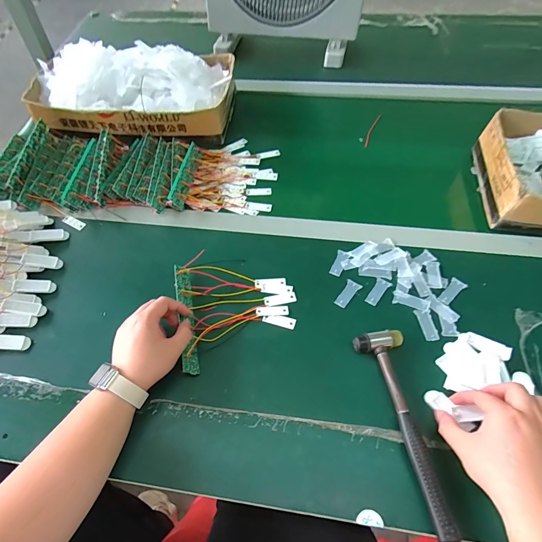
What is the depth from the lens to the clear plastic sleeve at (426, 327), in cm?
46.3
